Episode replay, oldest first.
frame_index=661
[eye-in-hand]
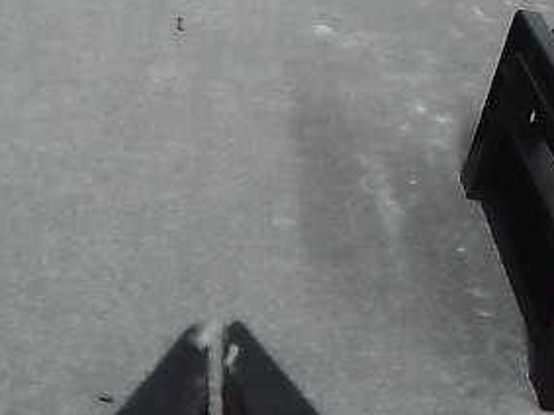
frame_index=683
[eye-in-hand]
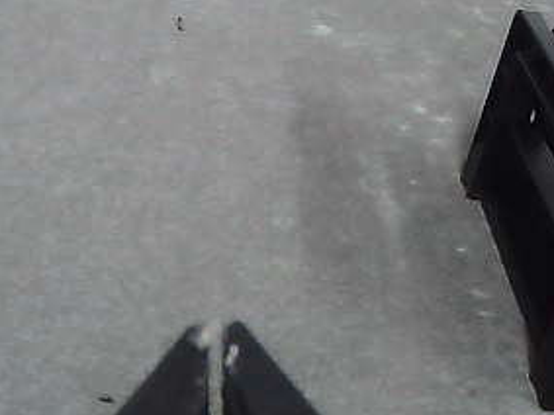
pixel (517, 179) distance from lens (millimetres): 330
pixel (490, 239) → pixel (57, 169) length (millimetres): 170
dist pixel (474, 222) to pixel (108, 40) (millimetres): 201
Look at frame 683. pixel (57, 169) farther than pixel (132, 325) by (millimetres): 61
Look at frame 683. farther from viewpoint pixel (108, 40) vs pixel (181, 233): pixel (108, 40)
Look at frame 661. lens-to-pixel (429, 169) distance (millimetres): 384
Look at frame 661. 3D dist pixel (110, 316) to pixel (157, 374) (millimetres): 187
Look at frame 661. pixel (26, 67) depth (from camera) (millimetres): 405
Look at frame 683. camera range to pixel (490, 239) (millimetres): 350
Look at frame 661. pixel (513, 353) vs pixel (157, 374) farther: pixel (513, 353)
